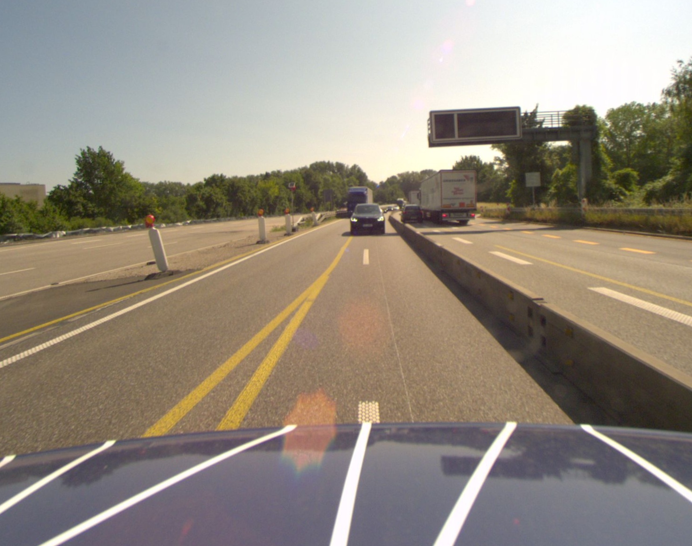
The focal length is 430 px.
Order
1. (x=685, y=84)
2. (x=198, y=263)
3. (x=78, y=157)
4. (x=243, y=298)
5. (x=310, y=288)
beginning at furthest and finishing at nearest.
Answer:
(x=78, y=157) > (x=685, y=84) > (x=198, y=263) > (x=310, y=288) > (x=243, y=298)

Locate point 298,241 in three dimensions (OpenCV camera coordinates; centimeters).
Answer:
(-219, -156, 2041)

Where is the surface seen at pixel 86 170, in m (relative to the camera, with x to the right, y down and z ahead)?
(-41.95, -16.92, 69.93)

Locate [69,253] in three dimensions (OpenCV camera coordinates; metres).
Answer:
(-14.11, -1.14, 22.76)

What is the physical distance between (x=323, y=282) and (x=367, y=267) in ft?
7.61

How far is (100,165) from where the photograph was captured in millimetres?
69684

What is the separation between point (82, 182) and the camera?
70332 millimetres

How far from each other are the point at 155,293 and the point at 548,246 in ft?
41.2

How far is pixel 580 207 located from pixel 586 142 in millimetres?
4052

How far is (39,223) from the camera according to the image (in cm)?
3875

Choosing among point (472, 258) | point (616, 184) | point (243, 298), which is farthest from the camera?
point (616, 184)

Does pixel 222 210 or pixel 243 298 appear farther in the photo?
pixel 222 210

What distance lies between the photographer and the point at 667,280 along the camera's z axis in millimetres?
8133

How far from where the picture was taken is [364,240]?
64.5 ft

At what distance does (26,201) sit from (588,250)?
43.8 meters

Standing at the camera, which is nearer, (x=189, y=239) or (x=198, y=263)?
(x=198, y=263)

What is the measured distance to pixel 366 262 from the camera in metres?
12.4

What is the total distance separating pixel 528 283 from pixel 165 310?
22.5 ft

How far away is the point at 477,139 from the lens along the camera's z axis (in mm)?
24858

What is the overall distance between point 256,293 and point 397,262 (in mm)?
5101

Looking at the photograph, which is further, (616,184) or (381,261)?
(616,184)

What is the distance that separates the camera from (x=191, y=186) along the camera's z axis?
73.2 metres

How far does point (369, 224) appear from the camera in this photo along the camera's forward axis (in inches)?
872
